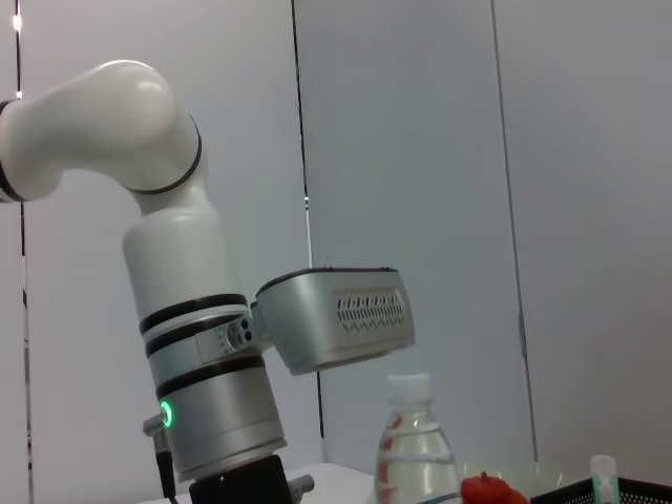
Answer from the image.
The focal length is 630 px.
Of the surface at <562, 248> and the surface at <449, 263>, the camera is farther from the surface at <449, 263>.
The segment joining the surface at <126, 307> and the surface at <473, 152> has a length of 506 millimetres.
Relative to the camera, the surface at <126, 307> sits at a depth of 877 millimetres.
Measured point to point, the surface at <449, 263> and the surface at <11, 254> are 551 millimetres apart.
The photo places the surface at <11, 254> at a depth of 811 millimetres.
